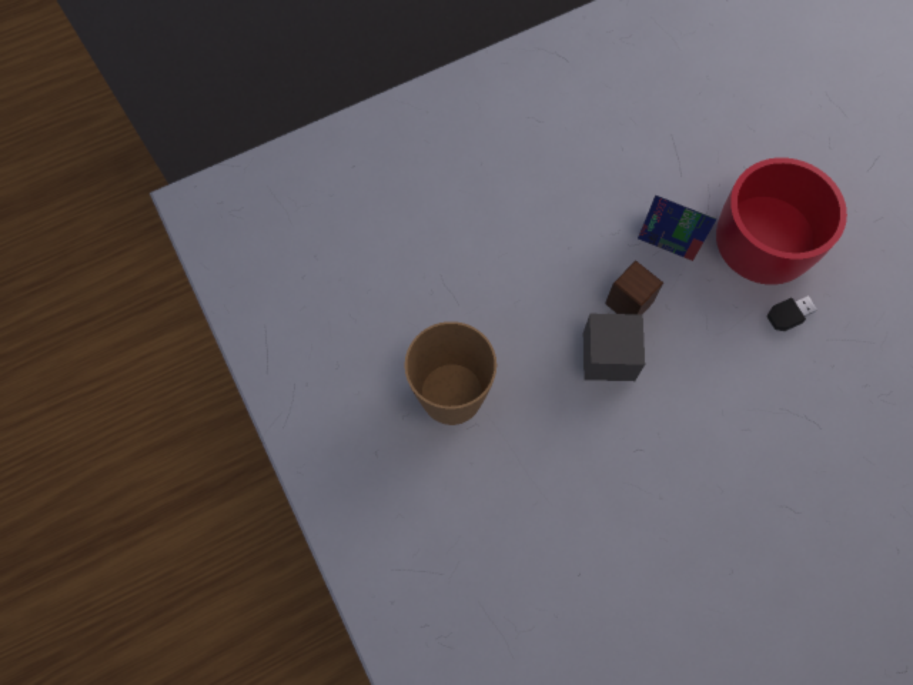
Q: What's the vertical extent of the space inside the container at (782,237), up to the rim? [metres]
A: roughly 0.042 meters
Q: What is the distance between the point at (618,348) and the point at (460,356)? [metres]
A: roughly 0.104 meters
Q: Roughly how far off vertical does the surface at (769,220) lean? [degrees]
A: roughly 90 degrees
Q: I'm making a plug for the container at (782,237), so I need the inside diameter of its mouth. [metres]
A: roughly 0.069 meters
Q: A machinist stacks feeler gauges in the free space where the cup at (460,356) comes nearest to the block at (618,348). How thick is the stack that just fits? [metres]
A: roughly 0.066 meters
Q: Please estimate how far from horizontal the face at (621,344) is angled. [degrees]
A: roughly 0 degrees
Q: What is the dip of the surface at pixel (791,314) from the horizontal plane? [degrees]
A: roughly 1 degree
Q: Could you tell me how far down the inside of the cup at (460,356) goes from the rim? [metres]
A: roughly 0.059 meters
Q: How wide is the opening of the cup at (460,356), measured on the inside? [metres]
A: roughly 0.053 meters
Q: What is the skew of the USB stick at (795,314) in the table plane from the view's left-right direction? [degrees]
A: roughly 24 degrees
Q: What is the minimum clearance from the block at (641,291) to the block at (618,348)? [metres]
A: roughly 0.005 meters
